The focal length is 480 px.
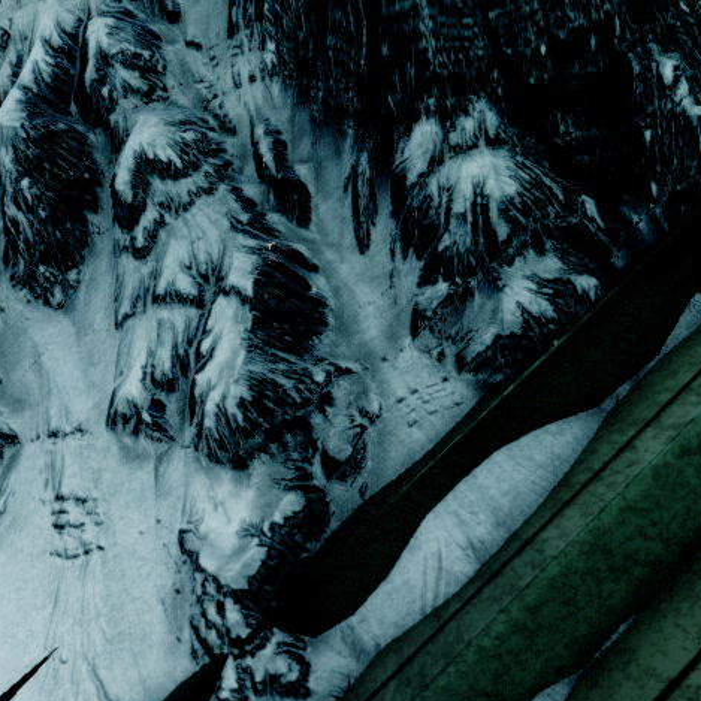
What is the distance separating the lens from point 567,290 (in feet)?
2.79

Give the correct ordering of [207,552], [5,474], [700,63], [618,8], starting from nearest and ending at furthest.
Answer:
[207,552] < [618,8] < [700,63] < [5,474]

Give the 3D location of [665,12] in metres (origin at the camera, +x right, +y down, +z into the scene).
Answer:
(0.55, -0.60, 0.88)

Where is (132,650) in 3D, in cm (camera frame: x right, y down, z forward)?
(-37, 51, 80)

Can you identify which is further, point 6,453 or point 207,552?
point 6,453

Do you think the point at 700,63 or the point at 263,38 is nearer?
the point at 700,63

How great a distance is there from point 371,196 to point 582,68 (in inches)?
16.3

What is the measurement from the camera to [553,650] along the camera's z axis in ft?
2.32

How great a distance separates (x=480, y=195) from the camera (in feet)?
2.77

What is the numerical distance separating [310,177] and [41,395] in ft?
2.48

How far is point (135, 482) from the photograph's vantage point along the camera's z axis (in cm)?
90

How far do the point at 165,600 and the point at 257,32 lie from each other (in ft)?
3.81

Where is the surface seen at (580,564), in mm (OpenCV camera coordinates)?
(315, 295, 706)

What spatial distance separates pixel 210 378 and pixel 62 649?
1.78ft

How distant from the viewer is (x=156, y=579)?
84 cm

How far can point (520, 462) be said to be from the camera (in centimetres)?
83

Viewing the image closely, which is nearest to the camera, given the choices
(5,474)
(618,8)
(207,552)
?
(207,552)

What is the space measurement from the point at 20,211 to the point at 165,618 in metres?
0.90

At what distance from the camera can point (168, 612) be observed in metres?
0.81

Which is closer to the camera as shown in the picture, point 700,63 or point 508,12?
point 508,12

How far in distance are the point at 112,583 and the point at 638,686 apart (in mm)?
818

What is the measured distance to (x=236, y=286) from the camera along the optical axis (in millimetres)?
868

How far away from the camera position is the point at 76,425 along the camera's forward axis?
96cm
